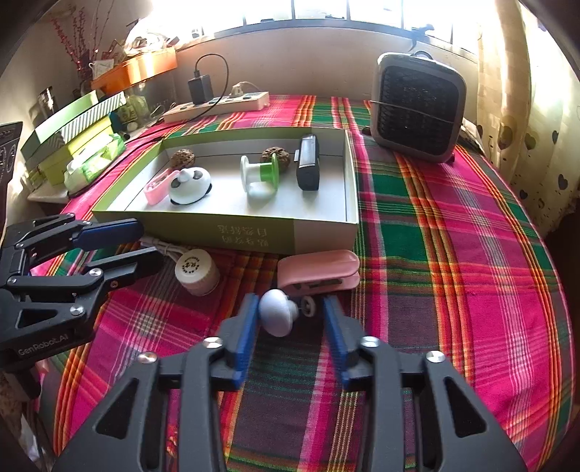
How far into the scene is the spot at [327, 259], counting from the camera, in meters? 0.123 meters.
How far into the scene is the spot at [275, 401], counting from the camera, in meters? 0.096 meters.
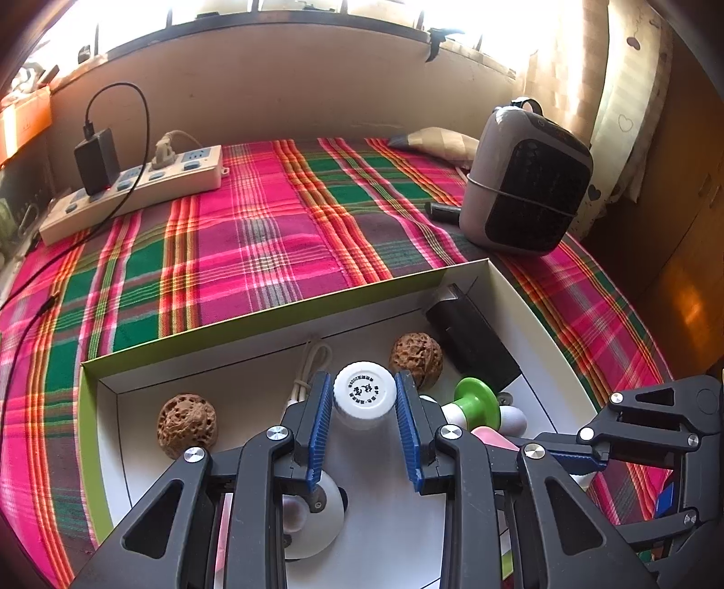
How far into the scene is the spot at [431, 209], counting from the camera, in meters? 0.254 meters.
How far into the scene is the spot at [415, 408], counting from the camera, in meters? 0.091 meters.
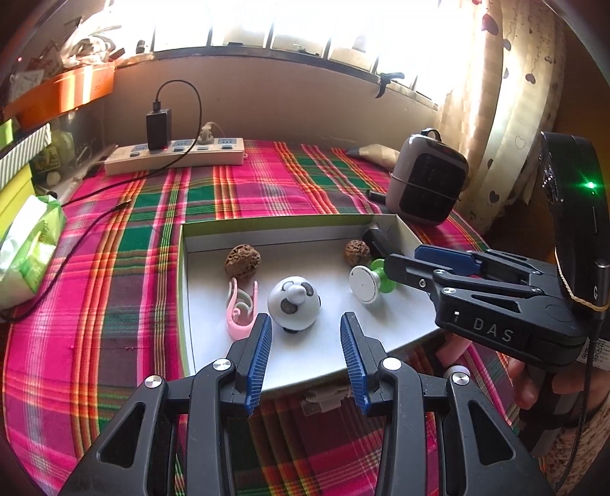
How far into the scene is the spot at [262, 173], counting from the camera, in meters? 0.348 meters.
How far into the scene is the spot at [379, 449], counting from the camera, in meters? 0.119 meters.
